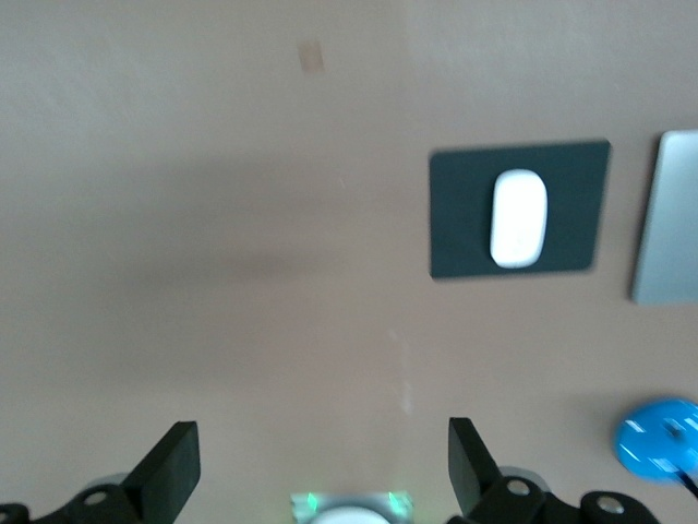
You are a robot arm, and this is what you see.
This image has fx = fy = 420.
The true length of the white mouse at <519, 202>, not its pixel size, is 0.121 m.
To fit around the white mouse at <519, 202>, the fingers should spread 0.064 m.
